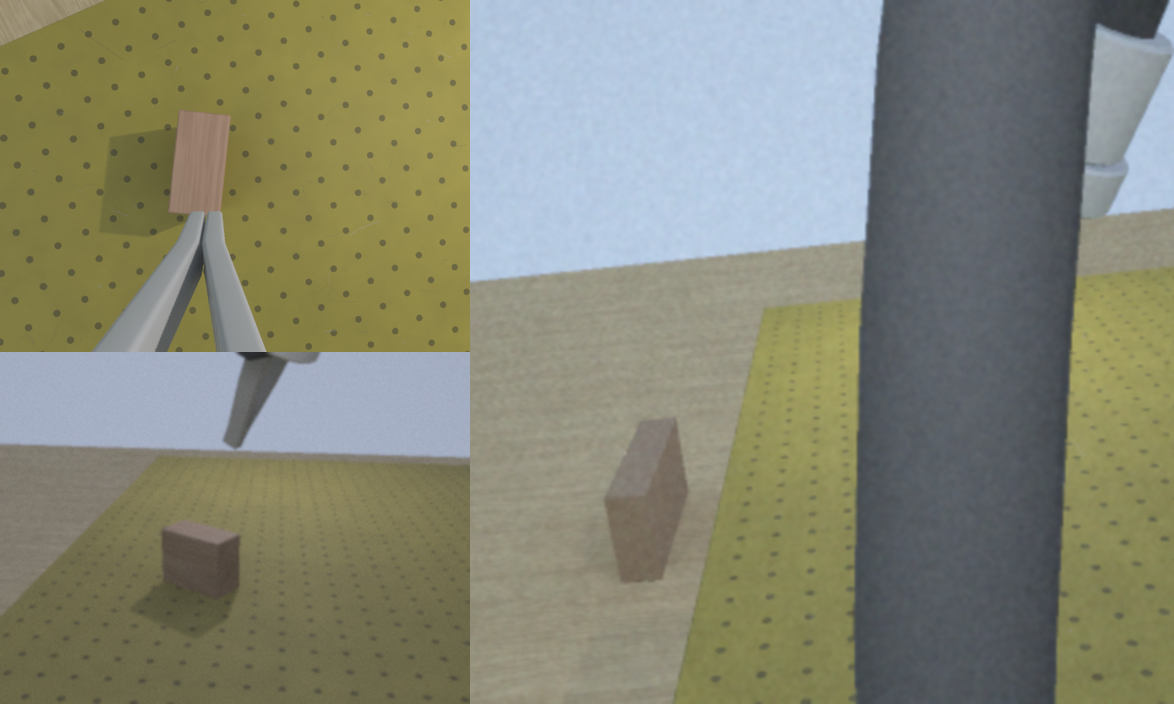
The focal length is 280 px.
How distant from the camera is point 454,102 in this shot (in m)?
0.298

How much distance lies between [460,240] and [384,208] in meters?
0.088

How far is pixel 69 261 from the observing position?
0.272 metres

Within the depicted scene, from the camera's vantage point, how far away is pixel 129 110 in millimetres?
278

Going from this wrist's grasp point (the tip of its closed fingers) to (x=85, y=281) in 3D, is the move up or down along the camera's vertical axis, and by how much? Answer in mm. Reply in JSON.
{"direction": "down", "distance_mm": 80}

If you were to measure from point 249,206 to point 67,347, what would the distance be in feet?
0.718

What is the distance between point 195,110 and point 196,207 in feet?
0.363

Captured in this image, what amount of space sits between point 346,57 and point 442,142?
0.134 m

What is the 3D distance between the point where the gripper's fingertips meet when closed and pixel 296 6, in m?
0.270

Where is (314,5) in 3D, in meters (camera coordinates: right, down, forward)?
(0.082, -0.175, 0.291)

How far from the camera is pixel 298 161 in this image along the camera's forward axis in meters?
0.287

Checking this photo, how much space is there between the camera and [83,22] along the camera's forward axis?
0.908ft

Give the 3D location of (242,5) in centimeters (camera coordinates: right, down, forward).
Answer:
(0.8, -17.3, 28.6)

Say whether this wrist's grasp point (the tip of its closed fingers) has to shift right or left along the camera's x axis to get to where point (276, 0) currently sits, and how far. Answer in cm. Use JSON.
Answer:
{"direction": "right", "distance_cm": 5.4}

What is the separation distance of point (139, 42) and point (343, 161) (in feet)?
0.775

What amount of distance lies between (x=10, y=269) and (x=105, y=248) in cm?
8.9

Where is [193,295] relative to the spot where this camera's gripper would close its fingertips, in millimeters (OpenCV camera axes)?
(-29, 95, 160)

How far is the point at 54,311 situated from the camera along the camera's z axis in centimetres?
27.0

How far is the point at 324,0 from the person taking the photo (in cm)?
29.2

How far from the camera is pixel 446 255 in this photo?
0.966ft

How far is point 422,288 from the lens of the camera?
292 mm

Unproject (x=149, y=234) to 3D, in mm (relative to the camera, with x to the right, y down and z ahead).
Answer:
(-83, 57, 277)
